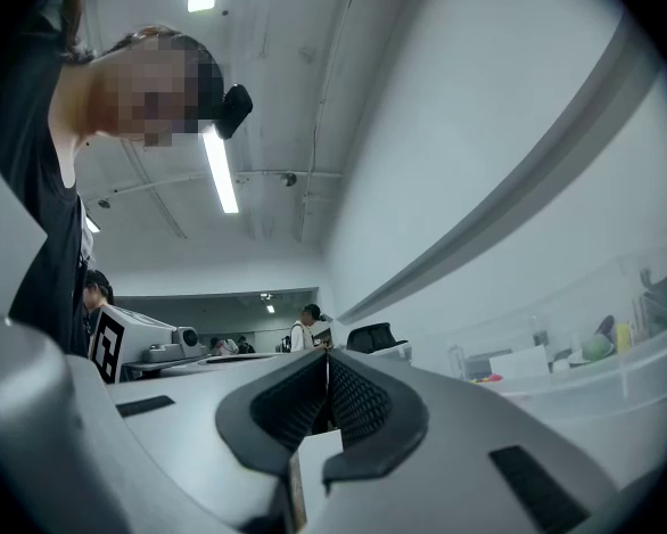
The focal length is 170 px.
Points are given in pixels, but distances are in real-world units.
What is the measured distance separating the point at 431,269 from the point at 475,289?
0.351 meters

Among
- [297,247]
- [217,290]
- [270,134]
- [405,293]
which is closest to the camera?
[405,293]

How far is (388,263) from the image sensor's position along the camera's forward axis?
138.4cm

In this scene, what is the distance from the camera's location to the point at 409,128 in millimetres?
941

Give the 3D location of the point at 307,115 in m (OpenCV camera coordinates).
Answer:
(-0.283, -1.732, 1.569)

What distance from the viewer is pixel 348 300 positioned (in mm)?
2268

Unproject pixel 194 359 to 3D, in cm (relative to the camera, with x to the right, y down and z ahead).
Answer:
(-14.2, 9.5, 13.3)

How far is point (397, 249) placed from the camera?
4.133 ft

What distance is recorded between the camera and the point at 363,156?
5.191 feet

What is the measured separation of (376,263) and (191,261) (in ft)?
10.828

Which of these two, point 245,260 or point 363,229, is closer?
point 363,229

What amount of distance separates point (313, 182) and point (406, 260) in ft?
5.656

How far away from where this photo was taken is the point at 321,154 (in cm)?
188.9

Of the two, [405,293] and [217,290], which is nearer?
[405,293]

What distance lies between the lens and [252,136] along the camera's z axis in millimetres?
1563

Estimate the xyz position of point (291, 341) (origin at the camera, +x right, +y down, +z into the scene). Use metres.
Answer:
(-0.460, 0.825, 1.788)

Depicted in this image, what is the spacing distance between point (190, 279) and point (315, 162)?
292.5 centimetres

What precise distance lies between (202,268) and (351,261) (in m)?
2.734

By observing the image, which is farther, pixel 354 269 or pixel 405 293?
pixel 354 269

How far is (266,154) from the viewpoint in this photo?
189.7 cm

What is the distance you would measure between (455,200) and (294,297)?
4318mm

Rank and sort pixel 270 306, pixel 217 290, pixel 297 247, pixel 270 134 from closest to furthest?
1. pixel 270 134
2. pixel 217 290
3. pixel 297 247
4. pixel 270 306

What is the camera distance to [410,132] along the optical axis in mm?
945
